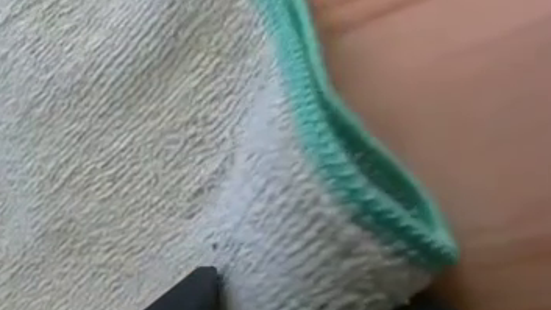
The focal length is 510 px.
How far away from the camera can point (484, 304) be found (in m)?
0.093

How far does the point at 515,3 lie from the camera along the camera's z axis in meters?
0.095

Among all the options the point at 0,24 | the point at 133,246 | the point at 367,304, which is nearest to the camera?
the point at 367,304

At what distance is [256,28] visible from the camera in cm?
11.2

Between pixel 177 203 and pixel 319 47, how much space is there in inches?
1.87

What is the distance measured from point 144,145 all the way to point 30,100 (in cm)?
4.2

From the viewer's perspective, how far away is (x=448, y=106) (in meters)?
0.098

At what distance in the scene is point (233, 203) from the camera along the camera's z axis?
107 millimetres

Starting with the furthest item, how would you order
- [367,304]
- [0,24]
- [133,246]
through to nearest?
[0,24] > [133,246] > [367,304]

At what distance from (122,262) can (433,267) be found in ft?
0.247

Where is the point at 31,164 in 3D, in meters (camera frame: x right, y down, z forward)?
(-0.068, 0.003, 0.138)

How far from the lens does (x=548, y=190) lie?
0.298 feet

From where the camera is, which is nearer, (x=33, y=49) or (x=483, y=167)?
(x=483, y=167)

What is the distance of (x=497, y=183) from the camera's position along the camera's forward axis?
0.094 m

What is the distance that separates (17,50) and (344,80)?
0.095 metres

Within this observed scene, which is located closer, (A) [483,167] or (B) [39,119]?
(A) [483,167]

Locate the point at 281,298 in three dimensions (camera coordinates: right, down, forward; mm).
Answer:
(1, 27, 95)

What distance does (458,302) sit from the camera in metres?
0.095

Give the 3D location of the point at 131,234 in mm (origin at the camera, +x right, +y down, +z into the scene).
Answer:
(-36, 20, 123)

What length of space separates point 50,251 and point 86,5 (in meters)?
0.067

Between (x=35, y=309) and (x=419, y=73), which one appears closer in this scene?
(x=419, y=73)

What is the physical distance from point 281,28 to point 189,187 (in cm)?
4.1

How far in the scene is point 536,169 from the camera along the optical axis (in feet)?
0.301
